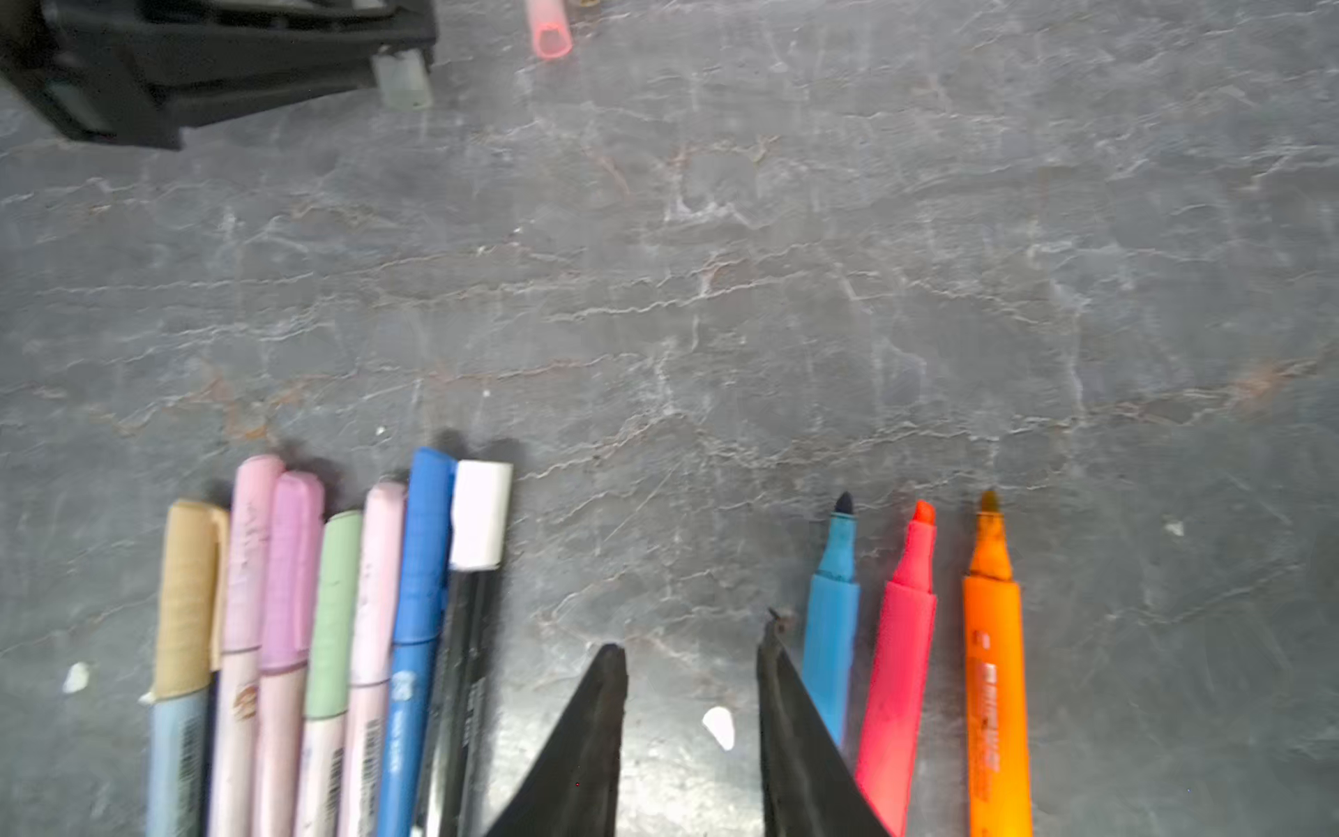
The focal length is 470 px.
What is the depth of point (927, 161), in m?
0.18
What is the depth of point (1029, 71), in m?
0.19
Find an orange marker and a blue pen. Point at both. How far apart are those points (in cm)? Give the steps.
Orange marker: pixel (992, 600), depth ≈ 14.3 cm
Blue pen: pixel (834, 591), depth ≈ 14.4 cm
Offset across the image ≈ 4.7 cm
Depth offset = 14.4 − 14.3 = 0.1 cm
Distance = √(offset across the image² + depth offset²) = √(4.7² + 0.1²) = 4.7 cm
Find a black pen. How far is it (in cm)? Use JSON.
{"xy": [481, 498], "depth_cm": 15.3}
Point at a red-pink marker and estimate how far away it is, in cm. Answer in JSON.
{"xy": [886, 765], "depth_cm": 13.5}
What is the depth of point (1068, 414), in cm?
16.5
